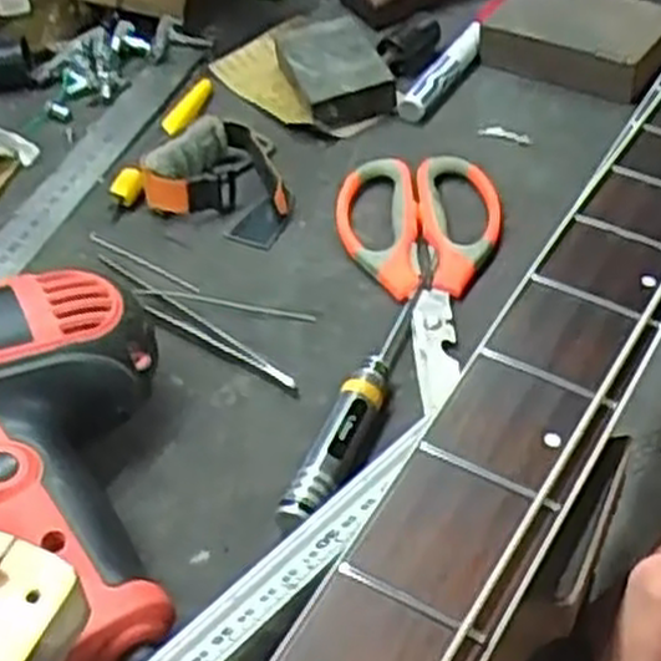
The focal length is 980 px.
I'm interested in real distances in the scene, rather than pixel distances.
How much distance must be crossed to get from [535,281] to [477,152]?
233mm

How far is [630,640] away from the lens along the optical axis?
0.846 feet

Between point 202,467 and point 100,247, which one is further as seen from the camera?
point 100,247

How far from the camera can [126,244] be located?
51.0 centimetres

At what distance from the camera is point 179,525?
1.252 ft

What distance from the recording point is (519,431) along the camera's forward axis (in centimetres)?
27.3

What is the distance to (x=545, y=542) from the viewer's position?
0.249m

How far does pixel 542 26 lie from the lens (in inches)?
23.02

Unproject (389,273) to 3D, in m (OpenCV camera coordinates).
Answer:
(0.028, -0.027, 0.469)

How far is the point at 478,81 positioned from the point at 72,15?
0.905ft

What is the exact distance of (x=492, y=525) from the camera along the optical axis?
9.84 inches

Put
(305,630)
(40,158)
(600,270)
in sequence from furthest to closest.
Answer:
(40,158), (600,270), (305,630)

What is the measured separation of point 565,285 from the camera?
1.032ft

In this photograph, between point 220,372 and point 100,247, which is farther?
point 100,247

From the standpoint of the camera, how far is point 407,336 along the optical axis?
444mm

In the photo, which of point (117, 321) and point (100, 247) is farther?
point (100, 247)

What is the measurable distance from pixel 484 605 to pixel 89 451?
8.26 inches

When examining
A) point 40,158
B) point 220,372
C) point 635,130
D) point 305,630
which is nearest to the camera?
point 305,630

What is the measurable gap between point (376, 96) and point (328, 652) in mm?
408

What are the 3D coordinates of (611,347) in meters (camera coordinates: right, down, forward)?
(0.086, 0.005, 0.298)

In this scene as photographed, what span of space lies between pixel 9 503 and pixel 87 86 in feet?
1.166

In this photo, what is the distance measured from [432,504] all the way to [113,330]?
0.603ft

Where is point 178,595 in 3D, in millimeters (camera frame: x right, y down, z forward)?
(-56, 99, 358)
